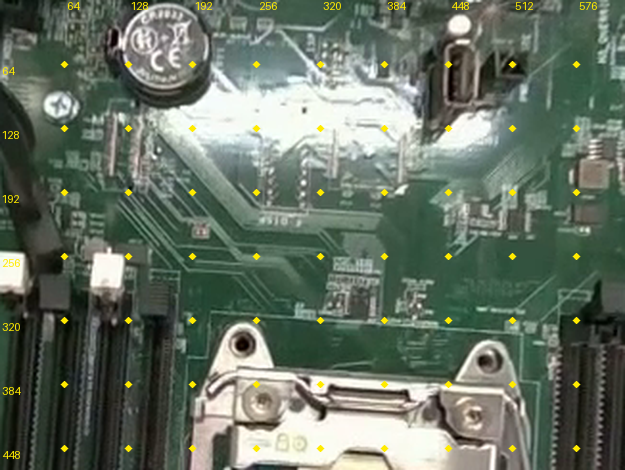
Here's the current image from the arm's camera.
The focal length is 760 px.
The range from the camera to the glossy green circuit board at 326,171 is 16.9 centimetres.
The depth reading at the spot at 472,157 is 17.4 centimetres.
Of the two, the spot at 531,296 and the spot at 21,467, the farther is the spot at 531,296.
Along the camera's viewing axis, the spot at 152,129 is 16.3 centimetres out.
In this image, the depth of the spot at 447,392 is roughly 16.3 centimetres.
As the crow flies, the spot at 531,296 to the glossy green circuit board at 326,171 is 5.3 centimetres.
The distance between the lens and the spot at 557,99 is 17.9 centimetres.
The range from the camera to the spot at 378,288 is 16.8 centimetres.
